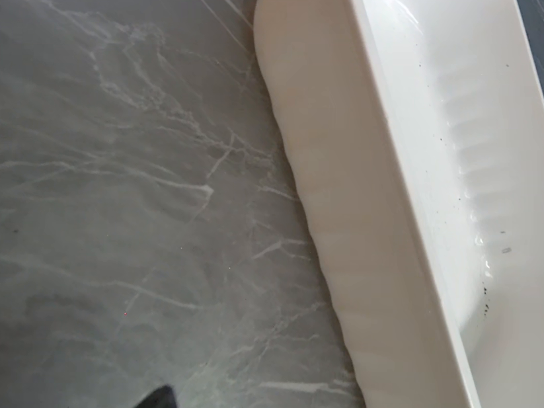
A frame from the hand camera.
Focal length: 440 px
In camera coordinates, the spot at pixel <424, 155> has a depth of 0.254m.
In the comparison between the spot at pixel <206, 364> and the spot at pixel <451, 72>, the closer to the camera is the spot at pixel <206, 364>.
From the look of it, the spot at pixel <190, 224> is 0.162m from the camera.
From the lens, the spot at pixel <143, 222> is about 0.153m away.
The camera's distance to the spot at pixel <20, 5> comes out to 0.143m.
